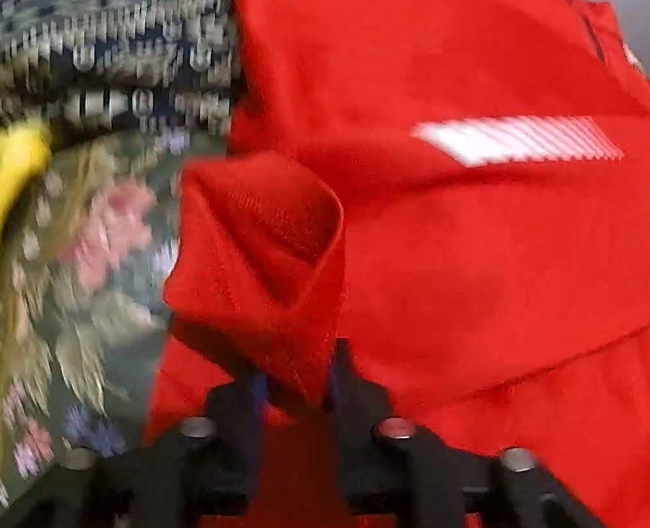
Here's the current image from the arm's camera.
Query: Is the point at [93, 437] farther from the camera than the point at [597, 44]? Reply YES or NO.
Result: NO
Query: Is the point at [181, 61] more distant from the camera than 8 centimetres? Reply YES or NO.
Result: YES
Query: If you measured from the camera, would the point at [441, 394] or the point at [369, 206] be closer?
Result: the point at [441, 394]
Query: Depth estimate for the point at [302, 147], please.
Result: 15.2 centimetres
